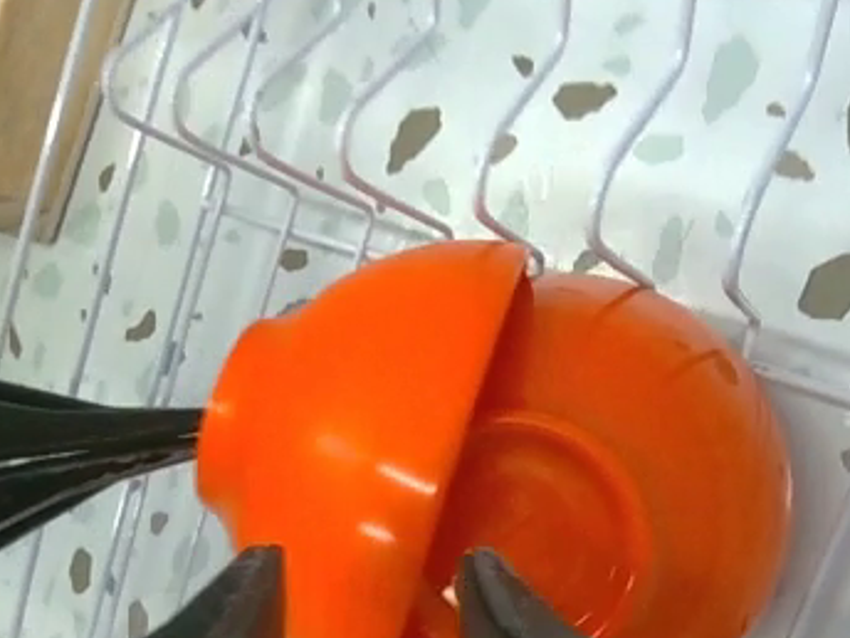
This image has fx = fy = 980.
<question>Relative to the gripper, how far over to the left or right is the dish rack @ (809, 90) (m)? Roughly is fine.</question>
<answer>0.11 to the right</answer>
<question>How far must I push the gripper forward so the fingertips line up with the dish rack @ (809, 90) (m)? Roughly is fine. Digits only.</question>
<answer>0.14</answer>
